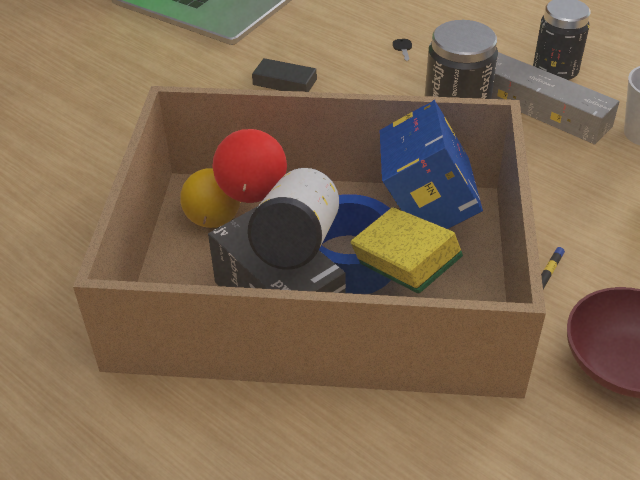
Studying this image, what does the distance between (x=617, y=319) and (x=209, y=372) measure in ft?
1.31

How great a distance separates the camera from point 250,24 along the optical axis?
1.26 m

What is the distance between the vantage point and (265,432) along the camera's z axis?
2.587ft

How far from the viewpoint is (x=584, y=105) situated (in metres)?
1.06

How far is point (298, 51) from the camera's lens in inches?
48.51

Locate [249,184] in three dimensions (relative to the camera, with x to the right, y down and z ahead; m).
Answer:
(-0.071, -0.056, 0.888)

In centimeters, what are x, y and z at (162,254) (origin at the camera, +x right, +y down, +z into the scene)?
(-16.9, 1.6, 94.6)

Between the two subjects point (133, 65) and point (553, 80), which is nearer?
point (553, 80)

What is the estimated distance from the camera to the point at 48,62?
1222 millimetres

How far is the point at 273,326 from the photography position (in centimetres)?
76.9

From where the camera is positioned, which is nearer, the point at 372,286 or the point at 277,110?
the point at 372,286

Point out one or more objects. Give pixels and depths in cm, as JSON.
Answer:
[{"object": "jar", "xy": [461, 60], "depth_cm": 103.4}, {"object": "key", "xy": [403, 47], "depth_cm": 123.0}]

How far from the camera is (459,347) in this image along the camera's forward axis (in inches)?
30.19

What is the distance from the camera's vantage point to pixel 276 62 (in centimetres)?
117.7

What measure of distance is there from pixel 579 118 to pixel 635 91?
7.2 centimetres

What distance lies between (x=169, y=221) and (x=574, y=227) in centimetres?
44.9

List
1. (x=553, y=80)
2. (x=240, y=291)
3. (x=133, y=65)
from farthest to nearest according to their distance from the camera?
(x=133, y=65) > (x=553, y=80) > (x=240, y=291)

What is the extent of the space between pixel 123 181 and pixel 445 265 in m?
0.32
